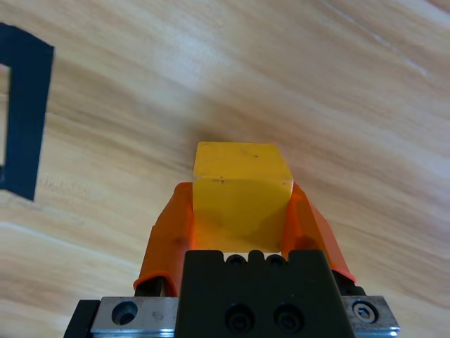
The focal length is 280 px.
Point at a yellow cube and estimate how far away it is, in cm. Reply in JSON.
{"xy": [242, 179], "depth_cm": 11.4}
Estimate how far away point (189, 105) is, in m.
0.144
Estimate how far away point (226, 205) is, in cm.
12.0
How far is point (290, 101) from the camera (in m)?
0.141
